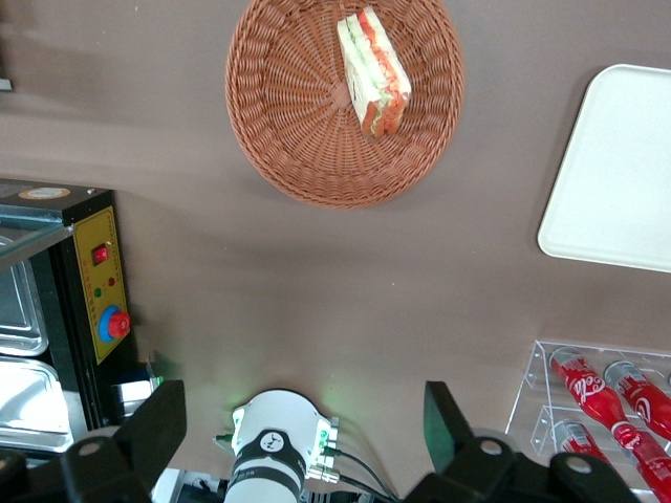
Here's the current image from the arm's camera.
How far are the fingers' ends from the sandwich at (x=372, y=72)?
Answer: Around 38.2 centimetres, I'd say.
